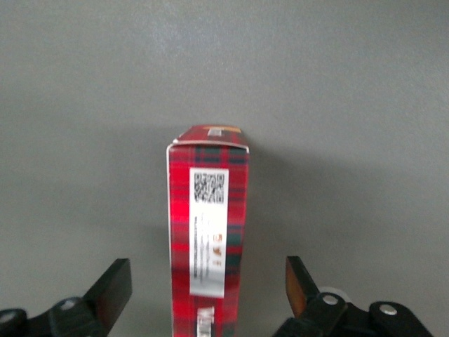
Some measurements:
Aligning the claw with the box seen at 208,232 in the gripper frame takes 3 mm to the right and 23 mm up.
